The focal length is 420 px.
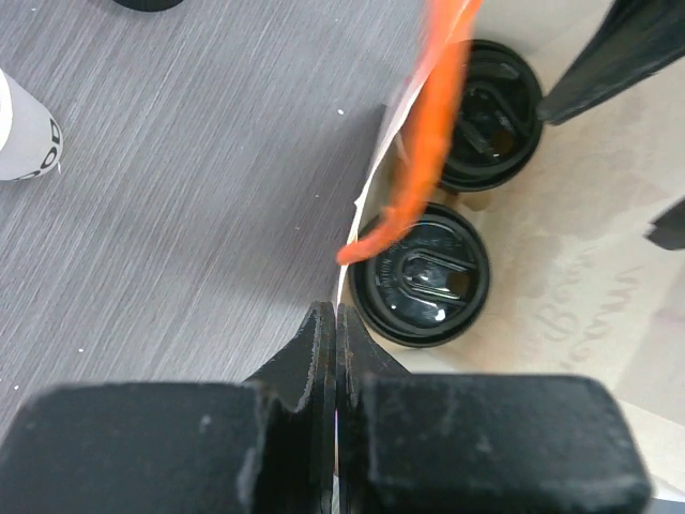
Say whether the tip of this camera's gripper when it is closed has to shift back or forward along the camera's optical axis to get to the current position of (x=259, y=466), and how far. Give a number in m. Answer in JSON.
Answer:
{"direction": "back", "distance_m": 0.115}

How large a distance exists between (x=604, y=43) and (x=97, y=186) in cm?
35.5

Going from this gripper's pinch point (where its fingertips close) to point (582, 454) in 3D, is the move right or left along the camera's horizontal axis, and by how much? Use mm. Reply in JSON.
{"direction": "right", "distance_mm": 21}

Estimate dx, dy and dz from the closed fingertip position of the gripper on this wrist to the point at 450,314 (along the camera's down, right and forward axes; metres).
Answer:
(0.012, 0.063, 0.085)

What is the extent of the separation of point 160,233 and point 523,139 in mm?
289

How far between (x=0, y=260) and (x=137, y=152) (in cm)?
13.6

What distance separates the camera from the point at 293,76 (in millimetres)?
374

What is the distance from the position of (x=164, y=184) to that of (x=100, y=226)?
0.062 metres

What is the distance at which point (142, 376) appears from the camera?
36.2 centimetres

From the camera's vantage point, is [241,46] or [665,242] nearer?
[665,242]

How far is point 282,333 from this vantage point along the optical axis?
15.29 inches

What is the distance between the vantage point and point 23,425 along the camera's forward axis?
0.107 feet

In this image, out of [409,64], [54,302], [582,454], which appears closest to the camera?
[582,454]

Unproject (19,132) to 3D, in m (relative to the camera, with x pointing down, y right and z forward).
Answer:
(-0.076, -0.193, 0.248)

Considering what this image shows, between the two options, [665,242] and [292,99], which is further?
[292,99]

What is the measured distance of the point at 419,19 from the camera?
1.309 feet

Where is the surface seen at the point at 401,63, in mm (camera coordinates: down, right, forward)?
(-186, 56, 398)

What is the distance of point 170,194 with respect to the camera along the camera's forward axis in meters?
0.357

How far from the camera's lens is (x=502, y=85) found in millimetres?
256

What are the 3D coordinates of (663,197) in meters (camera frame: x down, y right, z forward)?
(-0.028, 0.144, 0.187)

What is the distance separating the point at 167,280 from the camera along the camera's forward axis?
361 mm

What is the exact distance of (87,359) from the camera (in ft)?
1.148

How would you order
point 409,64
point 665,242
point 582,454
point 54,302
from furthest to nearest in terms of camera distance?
point 409,64, point 54,302, point 665,242, point 582,454

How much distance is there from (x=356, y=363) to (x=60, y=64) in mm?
375

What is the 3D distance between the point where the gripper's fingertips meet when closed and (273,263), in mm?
241

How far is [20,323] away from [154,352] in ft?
0.344
